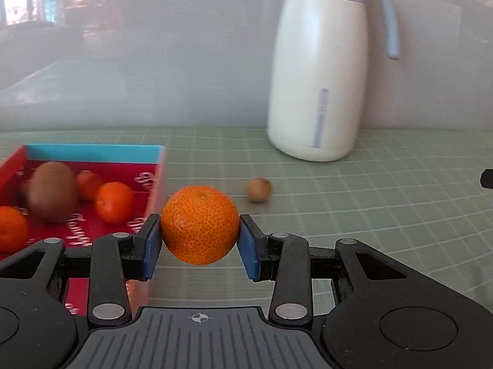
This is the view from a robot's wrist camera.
**Estimate the distance that separates the small round orange mandarin at (199, 216) and the tall thermos jug at (319, 66).**
28.1 centimetres

**depth from camera for the tall thermos jug at (319, 66)**
33.4 centimetres

**I'm wondering whether the small round orange mandarin at (199, 216) is less wide than 2 centimetres. Reply YES or NO.**
NO

**Find the distance between the kiwi at (53, 190) and the camera.**
26.4 centimetres

**What is the distance between the camera and the small tan round nut-like fruit at (259, 189)?**
30.8 centimetres

**How far into the scene is the small round orange mandarin at (199, 216), counting from the camera?**
12.2 centimetres

